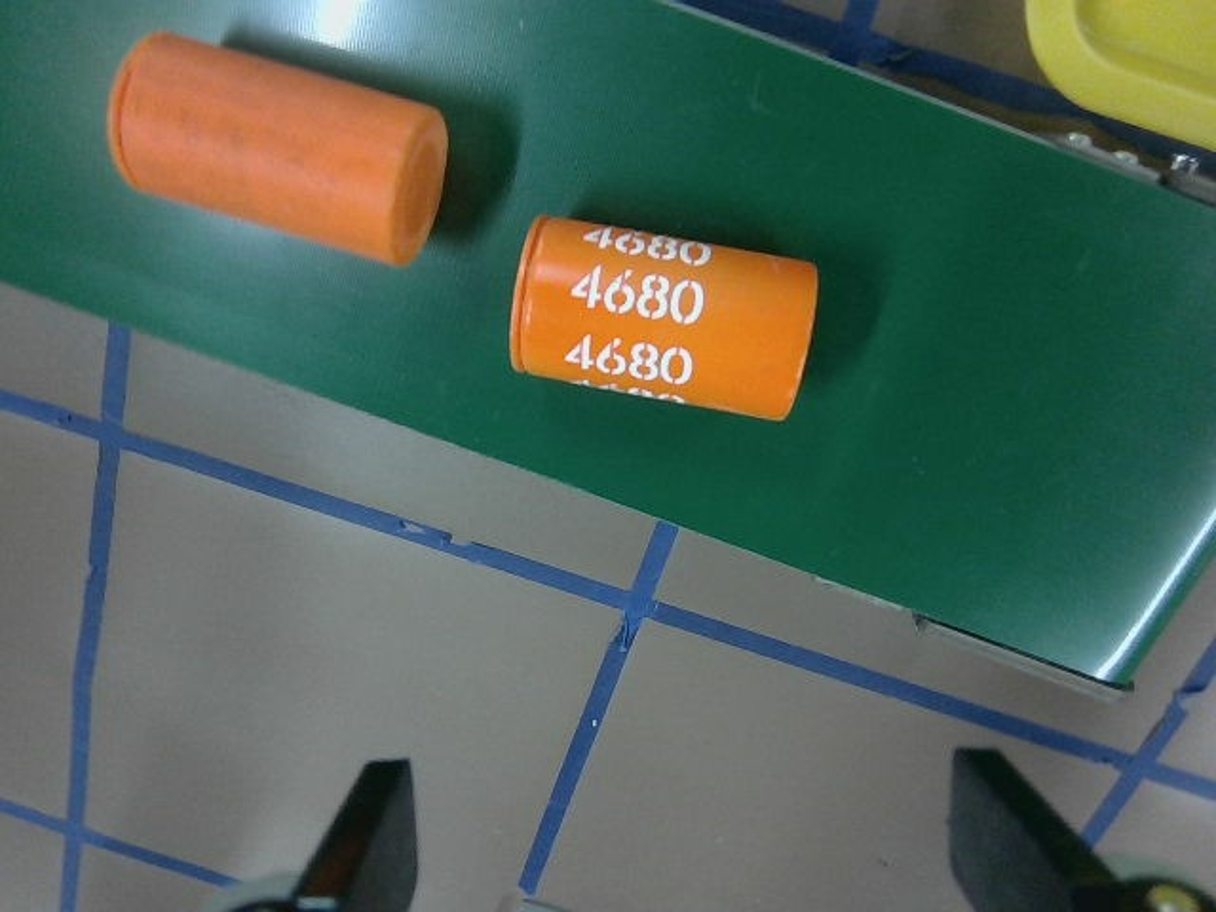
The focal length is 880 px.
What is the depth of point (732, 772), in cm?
41.9
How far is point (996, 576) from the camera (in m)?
0.292
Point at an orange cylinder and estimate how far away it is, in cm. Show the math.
Location: (293, 151)
Opposite edges: (253, 221), (298, 68)
Span in the image = √((298 − 253)² + (221 − 68)²) = 159 px
Physical span ≈ 4.4 cm
Depth = focal length × physical span / span in the image = 880 × 4.4 / 159 = 24.4 cm
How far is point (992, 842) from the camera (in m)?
0.129
